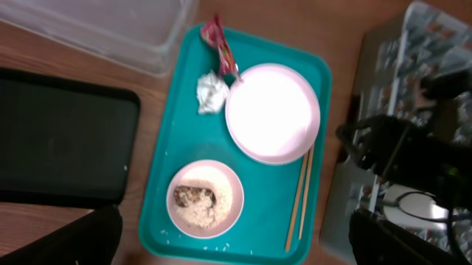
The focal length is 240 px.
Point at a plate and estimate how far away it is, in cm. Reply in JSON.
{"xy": [273, 106], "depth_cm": 46.2}
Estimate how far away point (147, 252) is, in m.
0.388
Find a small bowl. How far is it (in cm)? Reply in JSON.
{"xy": [203, 234], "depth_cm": 37.8}
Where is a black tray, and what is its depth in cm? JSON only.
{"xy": [69, 118], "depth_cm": 38.4}
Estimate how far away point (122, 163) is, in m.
0.395
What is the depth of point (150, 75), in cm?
42.2
